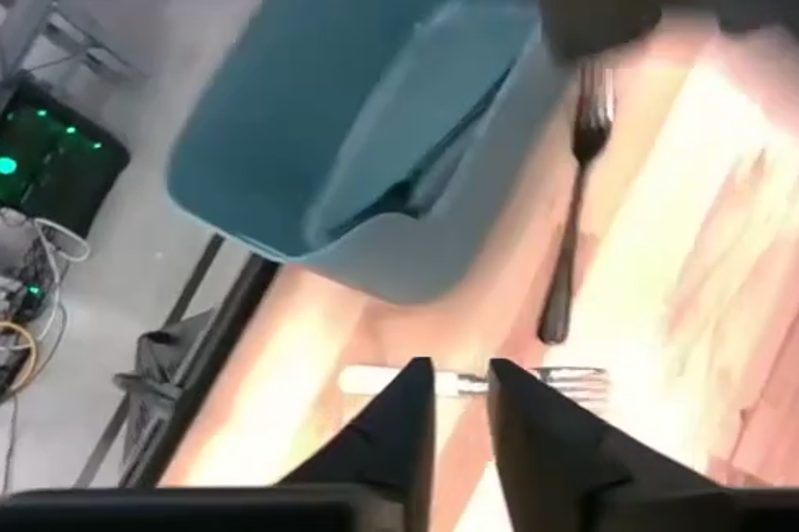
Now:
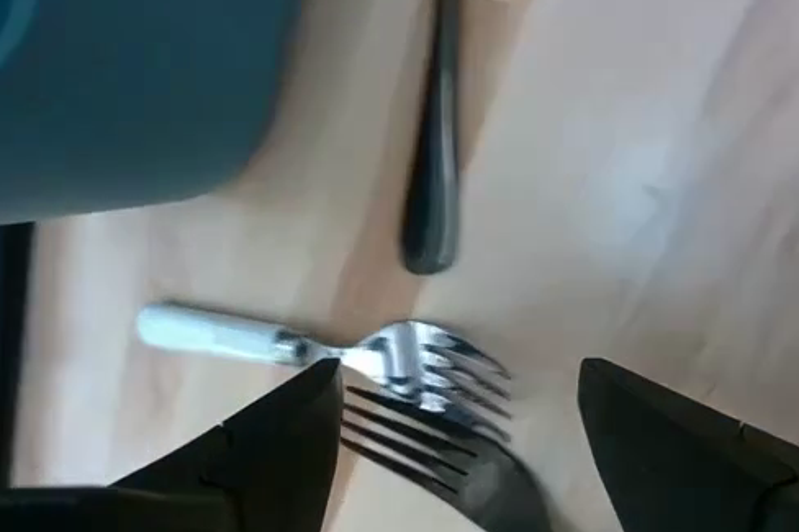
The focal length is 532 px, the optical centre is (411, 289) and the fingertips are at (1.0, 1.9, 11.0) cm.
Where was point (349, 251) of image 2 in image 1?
[505, 335]
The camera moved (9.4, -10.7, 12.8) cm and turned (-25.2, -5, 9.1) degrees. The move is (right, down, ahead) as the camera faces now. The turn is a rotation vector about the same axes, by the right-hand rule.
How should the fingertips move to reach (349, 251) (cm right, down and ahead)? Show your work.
In image 1: (505, 335)
Lens distortion: small
Without the rotation = (505, 335) rotated by (25.2, 5, -9.1) degrees = (549, 70)
Disparity in x = 549 - 349 = 200 px
Pixels from centre = 549 - 411 = 138 px
Depth = (focal length × move right - pixels from centre × move ahead) / disparity = (532 × 9.4 - 138 × 12.8) / 200 = (5000.8 - 1766.4) / 200 = 3234.4 / 200 = 16.2 cm
Right of the camera = (x - centre x) × depth / focal length = (349 - 411) × 16.2 / 532 = -1.9 cm
Down from the camera = (y - centre y) × depth / focal length = (251 - 289) × 16.2 / 532 = -1.2 cm
From the fingertips = (right, down, depth) - fingertips = (-1.9, -1.2, 16.2) - (1.0, 1.9, 11.0) = (-2.9, -3.1, 5.2) cm
Is that point where the fingertips would close? no
